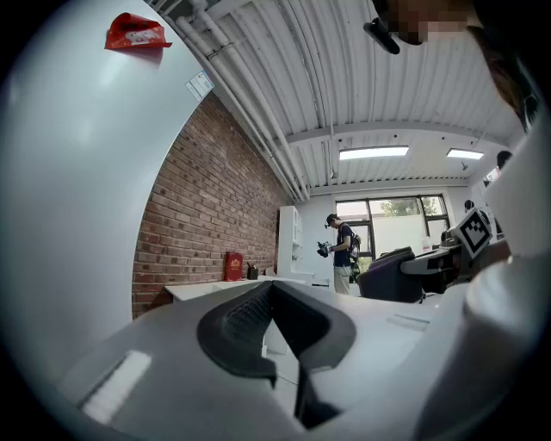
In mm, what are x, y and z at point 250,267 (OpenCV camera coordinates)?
(-248, 539, 1358)

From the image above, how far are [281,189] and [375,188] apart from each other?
8.889 feet

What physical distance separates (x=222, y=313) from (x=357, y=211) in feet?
13.904

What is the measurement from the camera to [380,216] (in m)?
3.152

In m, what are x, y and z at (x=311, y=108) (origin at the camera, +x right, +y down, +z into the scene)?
(0.567, -1.615, 1.539)

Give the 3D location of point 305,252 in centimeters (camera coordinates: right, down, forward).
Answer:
(84.5, 90.3, 326.9)

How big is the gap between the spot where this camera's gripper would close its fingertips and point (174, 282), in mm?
953

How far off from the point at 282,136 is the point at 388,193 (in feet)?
11.677

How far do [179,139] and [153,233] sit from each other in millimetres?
696

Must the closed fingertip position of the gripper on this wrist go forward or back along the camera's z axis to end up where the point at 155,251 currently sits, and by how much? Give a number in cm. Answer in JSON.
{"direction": "forward", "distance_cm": 49.8}

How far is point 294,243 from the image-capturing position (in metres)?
2.349

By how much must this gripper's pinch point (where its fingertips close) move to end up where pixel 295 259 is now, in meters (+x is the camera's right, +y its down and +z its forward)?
(0.423, 0.727, 2.245)

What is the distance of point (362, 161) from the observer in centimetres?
247.5

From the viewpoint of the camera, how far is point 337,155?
234.0 cm

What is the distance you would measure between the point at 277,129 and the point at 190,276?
1.849 metres

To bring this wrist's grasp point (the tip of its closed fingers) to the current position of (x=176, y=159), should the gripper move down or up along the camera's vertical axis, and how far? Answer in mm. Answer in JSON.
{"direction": "up", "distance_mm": 468}

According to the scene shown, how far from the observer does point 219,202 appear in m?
1.152

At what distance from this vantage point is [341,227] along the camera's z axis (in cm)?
194.5

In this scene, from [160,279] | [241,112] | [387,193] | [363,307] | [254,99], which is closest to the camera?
[363,307]

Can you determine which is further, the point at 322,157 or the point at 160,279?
the point at 322,157

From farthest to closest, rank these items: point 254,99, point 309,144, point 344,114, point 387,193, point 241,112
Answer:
point 387,193, point 309,144, point 344,114, point 254,99, point 241,112

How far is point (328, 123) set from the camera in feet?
5.626

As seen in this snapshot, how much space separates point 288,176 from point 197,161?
6.122 ft

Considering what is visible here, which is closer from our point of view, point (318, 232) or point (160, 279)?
point (160, 279)

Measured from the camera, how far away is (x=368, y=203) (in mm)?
3359

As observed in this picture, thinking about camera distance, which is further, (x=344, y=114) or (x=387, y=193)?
(x=387, y=193)

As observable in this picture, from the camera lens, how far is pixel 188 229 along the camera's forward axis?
2.780 feet
